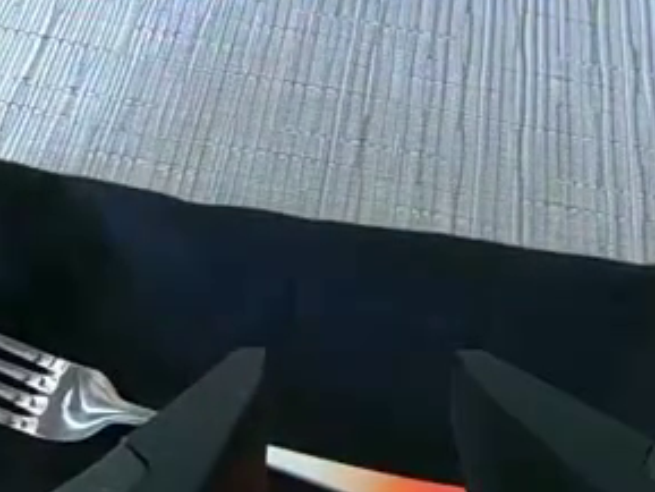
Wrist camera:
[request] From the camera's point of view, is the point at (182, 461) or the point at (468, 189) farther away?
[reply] the point at (468, 189)
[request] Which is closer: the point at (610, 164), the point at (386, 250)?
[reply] the point at (386, 250)
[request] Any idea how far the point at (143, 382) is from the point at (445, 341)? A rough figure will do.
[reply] 84 millimetres
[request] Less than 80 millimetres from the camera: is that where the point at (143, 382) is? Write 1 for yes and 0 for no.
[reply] 0
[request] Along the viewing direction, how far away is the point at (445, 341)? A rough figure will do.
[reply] 208 millimetres
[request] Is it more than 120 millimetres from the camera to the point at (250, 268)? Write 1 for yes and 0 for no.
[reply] 1
